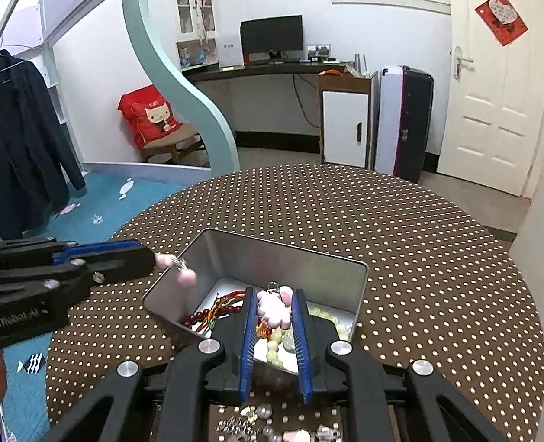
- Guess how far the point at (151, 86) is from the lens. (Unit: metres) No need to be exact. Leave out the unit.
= 1.7
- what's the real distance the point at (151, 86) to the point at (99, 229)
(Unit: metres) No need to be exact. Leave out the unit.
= 1.3
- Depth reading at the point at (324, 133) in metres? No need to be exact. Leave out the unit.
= 1.6
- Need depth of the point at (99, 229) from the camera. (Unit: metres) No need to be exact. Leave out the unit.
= 0.9
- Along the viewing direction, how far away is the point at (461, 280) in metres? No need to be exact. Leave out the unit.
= 0.2
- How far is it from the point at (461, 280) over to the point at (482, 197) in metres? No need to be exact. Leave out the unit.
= 1.9
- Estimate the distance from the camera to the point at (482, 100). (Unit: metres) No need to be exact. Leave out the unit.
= 1.3
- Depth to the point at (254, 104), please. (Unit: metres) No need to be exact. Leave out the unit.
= 2.3
